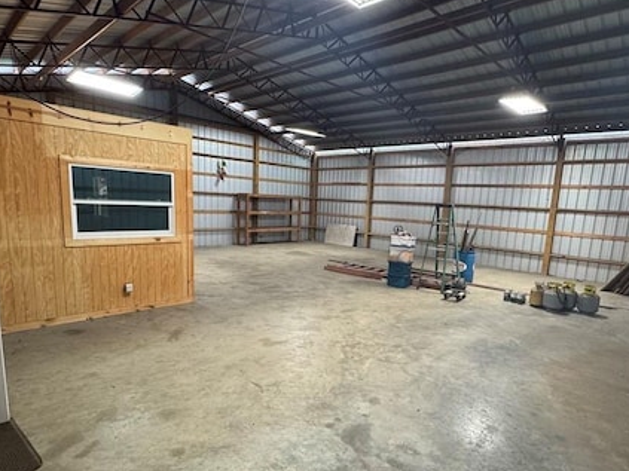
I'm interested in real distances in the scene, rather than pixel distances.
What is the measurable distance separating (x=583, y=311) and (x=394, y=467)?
5695mm

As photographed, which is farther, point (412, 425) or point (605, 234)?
point (605, 234)

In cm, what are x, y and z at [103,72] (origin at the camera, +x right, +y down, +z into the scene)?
(-543, -417, 1011)

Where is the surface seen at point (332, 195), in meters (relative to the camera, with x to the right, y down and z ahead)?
(0.82, -1.67, 16.16)

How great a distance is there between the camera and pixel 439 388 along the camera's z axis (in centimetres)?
338

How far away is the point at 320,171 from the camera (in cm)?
1680

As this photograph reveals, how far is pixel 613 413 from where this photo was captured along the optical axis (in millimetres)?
2990

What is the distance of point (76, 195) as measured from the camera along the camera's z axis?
4.82m

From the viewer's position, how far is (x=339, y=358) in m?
3.99

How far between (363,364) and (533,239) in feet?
28.8

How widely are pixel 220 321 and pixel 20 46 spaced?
8012mm

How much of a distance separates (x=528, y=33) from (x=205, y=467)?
25.7ft

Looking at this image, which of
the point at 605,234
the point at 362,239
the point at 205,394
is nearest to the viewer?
the point at 205,394

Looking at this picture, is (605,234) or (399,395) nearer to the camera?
(399,395)

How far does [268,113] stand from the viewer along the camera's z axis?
13.8m

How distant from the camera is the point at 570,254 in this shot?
9.68 m

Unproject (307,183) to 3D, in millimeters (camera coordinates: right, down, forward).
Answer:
(-283, -2282, 16988)

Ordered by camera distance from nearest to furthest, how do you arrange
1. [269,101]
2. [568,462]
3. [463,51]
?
[568,462] < [463,51] < [269,101]

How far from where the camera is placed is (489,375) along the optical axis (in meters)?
3.70

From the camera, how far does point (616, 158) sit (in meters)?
9.07

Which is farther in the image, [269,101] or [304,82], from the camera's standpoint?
[269,101]

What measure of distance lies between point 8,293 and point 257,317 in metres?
2.99

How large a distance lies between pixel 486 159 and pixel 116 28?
10155 millimetres
